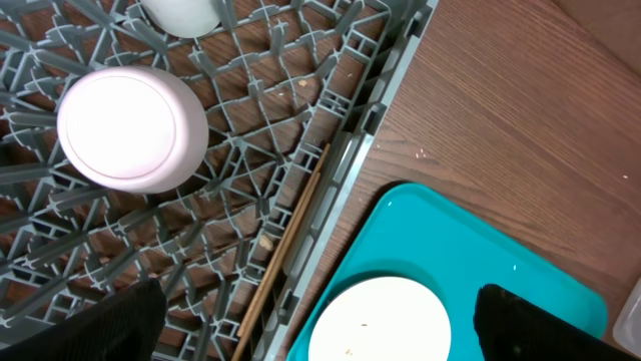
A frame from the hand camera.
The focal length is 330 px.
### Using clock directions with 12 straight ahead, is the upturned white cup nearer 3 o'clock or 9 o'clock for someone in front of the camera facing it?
3 o'clock

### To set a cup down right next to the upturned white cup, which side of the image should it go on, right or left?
left

